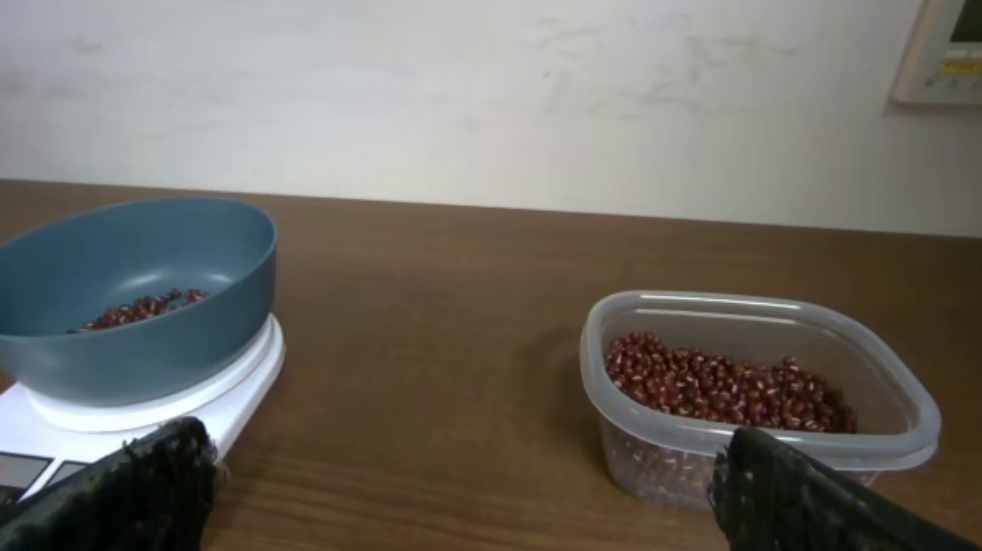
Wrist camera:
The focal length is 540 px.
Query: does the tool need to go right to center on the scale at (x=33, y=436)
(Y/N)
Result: N
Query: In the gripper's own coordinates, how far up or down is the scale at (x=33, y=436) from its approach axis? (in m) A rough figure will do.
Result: It's 0.14 meters down.
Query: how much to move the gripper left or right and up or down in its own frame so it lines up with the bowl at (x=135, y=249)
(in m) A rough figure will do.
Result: You'd move 0.24 meters to the left and 0.08 meters down.
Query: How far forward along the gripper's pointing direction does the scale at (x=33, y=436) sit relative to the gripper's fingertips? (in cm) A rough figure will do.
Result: Estimated 15 centimeters.
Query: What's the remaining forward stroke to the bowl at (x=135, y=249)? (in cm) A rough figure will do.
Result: Around 28 centimeters to go.
